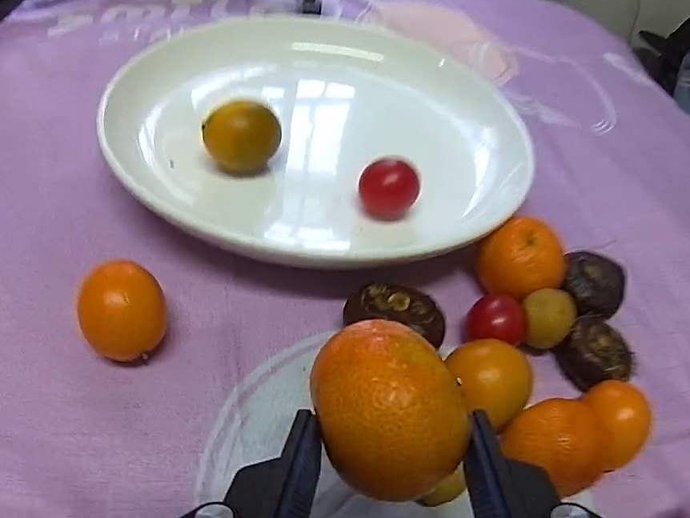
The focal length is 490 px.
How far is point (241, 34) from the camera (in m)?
0.31
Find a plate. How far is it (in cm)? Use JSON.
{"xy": [355, 92], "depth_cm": 32.5}
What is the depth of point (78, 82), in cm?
27.7
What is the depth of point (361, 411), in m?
0.10
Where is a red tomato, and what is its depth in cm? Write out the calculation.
Location: (390, 182)
Edges: (389, 158), (389, 219)
Apparent span = 219 - 158 = 61 px
Real span ≈ 3.1 cm
Distance from the camera = focal length * real span / apparent span = 490 * 3.1 / 61 = 24.9 cm
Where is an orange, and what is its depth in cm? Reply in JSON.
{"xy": [386, 396], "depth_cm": 9.9}
